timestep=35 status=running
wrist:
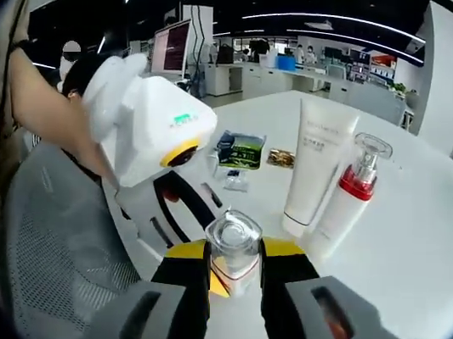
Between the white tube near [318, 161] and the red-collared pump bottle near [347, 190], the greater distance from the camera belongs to the white tube.
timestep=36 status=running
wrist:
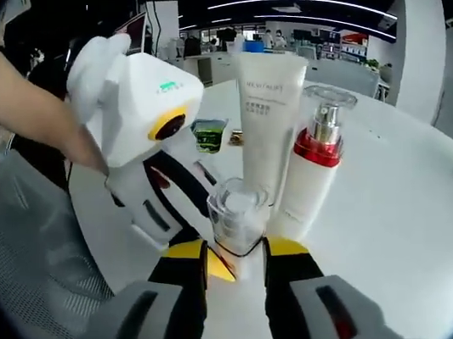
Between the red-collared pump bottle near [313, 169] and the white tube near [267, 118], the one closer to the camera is the red-collared pump bottle.
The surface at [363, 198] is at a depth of 0.220m.
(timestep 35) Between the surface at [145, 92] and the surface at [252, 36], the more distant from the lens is the surface at [252, 36].
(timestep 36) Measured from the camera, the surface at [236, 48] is 2.348m away.
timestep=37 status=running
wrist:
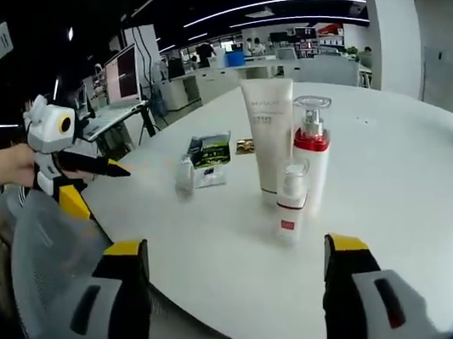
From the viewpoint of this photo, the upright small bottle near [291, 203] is 0.161m away.
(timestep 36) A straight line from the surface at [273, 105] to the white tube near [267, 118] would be 0.014m long.
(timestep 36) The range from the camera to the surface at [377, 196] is 0.216m.
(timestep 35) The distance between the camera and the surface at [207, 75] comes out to 3.267m.
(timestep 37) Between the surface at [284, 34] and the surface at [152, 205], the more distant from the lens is the surface at [284, 34].
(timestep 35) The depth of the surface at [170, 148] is 0.087m.
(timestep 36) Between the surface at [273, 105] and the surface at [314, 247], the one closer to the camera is the surface at [273, 105].
